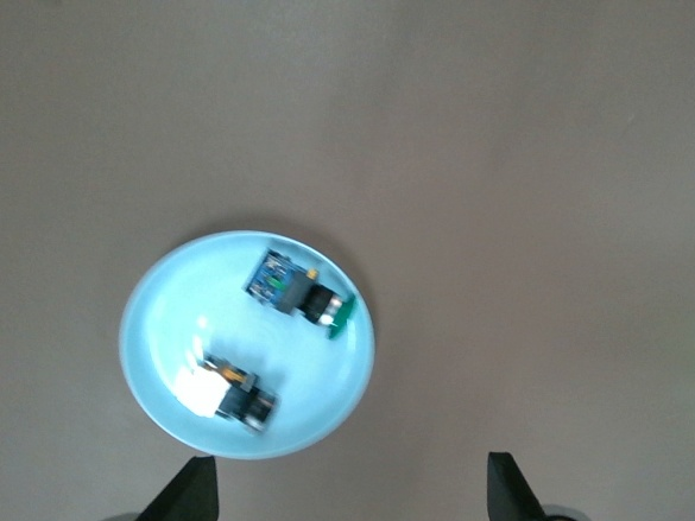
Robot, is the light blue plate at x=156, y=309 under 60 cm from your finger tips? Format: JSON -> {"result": true}
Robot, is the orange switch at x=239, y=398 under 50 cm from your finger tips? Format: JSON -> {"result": true}
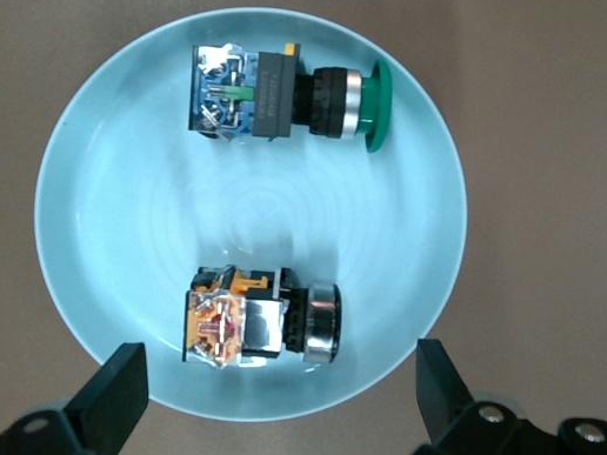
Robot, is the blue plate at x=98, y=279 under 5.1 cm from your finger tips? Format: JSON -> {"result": false}
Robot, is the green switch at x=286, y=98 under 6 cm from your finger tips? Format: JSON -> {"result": false}
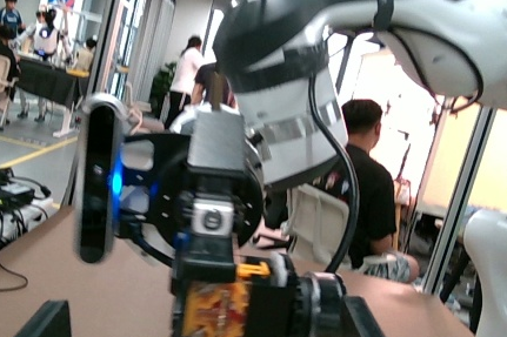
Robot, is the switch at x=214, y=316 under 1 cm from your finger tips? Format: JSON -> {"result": false}
